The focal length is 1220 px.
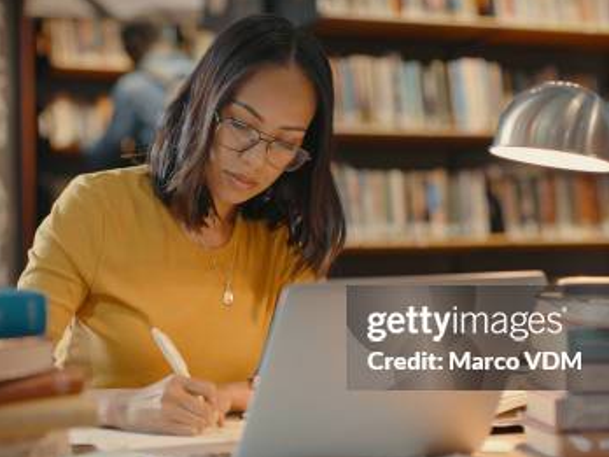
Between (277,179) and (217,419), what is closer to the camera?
(217,419)

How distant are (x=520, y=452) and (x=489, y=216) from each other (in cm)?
294

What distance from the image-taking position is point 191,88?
195cm

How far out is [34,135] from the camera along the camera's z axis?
5.27 m

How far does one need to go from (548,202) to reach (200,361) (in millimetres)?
2660

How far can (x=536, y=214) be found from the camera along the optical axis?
4.37 metres

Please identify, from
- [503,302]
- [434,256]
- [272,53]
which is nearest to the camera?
[503,302]

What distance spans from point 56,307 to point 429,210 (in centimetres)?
249

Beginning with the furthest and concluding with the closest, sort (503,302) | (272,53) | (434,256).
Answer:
1. (434,256)
2. (272,53)
3. (503,302)

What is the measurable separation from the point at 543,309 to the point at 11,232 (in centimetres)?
410

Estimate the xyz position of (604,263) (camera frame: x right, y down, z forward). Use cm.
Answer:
(113, 13, 466)

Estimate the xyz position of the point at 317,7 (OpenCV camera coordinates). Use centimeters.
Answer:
(4, -70, 387)

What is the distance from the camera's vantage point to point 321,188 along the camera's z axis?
2106mm

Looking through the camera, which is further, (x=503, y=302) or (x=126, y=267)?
(x=126, y=267)

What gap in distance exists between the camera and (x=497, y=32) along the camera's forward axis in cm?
430

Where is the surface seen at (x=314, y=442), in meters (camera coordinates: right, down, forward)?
(0.01, 0.22, 1.25)

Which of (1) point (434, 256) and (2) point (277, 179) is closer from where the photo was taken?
(2) point (277, 179)

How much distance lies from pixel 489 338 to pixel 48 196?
424 centimetres

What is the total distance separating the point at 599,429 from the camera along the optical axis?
1359 mm

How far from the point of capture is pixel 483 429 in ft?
4.53

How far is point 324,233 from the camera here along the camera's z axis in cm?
212

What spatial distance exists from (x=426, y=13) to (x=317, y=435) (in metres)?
3.03

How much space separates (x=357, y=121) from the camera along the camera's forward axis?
3983 millimetres
